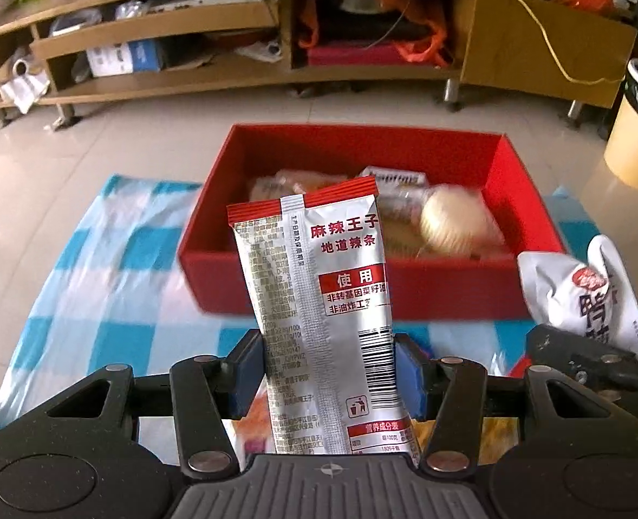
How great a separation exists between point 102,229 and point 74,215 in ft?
1.69

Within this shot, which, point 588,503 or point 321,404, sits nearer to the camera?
point 588,503

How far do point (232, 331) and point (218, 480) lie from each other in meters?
0.26

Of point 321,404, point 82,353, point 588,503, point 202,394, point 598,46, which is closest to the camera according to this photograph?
point 588,503

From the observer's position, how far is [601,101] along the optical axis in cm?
76.7

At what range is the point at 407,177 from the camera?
39.9cm

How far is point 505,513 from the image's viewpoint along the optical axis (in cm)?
4.5

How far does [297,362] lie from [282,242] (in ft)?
0.15

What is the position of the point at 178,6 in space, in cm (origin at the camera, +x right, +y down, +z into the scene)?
(-31.4, -55.1, 72.6)

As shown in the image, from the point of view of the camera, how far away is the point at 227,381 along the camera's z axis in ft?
0.34

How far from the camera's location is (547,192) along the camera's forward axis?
781 millimetres

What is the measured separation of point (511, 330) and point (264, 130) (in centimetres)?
29.4

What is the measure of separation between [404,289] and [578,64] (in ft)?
2.71

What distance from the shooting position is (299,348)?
0.474 feet

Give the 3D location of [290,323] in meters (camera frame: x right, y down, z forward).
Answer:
(-0.011, 0.023, 0.146)

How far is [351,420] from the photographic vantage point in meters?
0.14

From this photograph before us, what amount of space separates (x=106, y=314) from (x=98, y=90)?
868mm

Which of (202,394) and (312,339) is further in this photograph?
(312,339)

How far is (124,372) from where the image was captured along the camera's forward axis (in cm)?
9.0

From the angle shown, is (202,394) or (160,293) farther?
(160,293)

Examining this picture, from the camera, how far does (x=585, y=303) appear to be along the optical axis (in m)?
0.14

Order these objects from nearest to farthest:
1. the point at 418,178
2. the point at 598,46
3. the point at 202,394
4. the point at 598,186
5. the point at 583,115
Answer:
the point at 202,394, the point at 418,178, the point at 598,46, the point at 598,186, the point at 583,115

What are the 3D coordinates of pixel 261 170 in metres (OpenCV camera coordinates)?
(-0.060, -0.093, 0.415)
